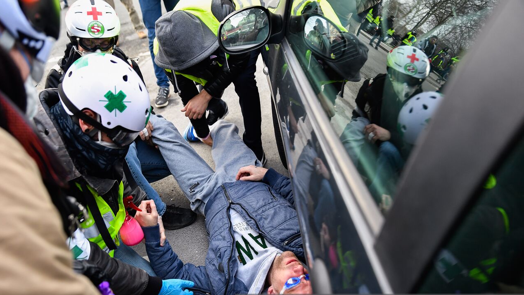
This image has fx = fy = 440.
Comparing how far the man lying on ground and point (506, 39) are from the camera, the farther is the man lying on ground.
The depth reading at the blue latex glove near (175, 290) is 155 cm.
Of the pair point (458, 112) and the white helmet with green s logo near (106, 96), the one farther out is the white helmet with green s logo near (106, 96).
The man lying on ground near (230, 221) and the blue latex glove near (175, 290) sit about 34 cm from each other.
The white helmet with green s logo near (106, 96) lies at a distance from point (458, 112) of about 99 cm.
